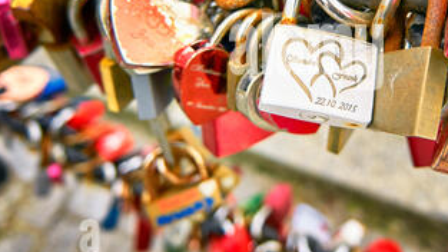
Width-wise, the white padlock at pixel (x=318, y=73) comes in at 0.04 metres.
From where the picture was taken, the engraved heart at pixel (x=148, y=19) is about 0.25 metres away.
